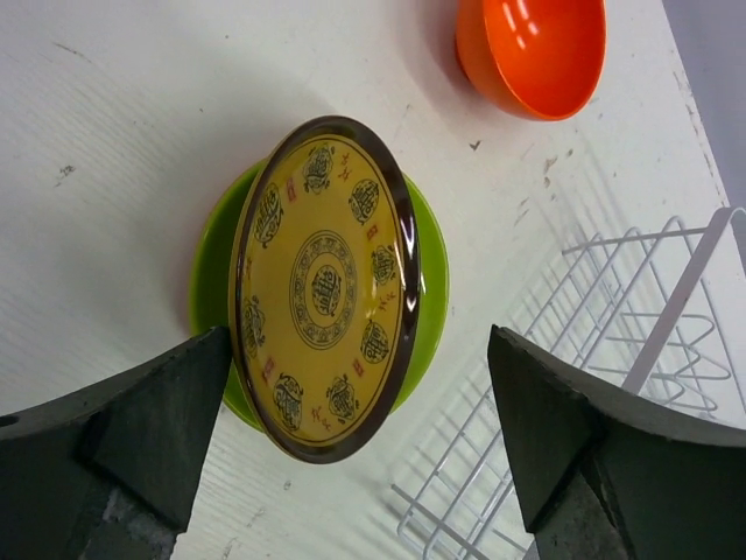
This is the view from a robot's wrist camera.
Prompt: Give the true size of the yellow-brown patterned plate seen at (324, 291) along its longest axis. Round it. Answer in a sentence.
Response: I make the yellow-brown patterned plate seen at (324, 291) about 4 in.

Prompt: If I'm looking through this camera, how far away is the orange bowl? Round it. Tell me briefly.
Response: About 12 in.

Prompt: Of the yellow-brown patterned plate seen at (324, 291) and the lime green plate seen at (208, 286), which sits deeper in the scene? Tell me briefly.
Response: the lime green plate

